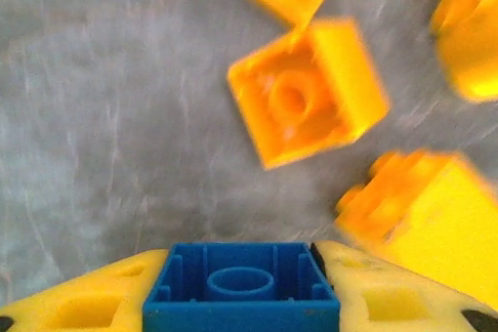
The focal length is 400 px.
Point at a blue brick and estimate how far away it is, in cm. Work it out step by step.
Pixel: (249, 319)
Edges: (144, 302), (338, 302)
Size in pixels = 338 − 144 = 194 px
Physical size ≈ 3.1 cm
Depth = focal length × physical size / size in pixels = 400 × 3.1 / 194 = 6.4 cm
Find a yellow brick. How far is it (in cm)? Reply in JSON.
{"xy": [426, 213], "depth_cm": 10.3}
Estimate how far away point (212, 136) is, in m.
0.13
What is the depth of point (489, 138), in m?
0.14
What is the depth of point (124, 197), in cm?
12.3
